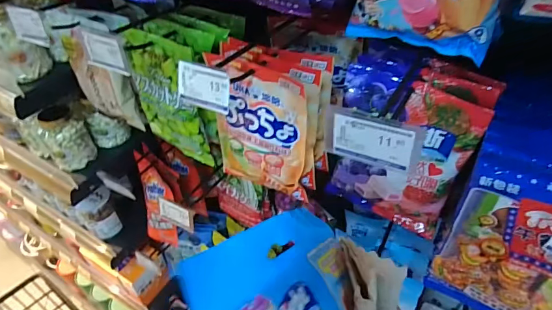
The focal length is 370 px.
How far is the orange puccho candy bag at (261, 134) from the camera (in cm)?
49.6
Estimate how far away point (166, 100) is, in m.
0.539
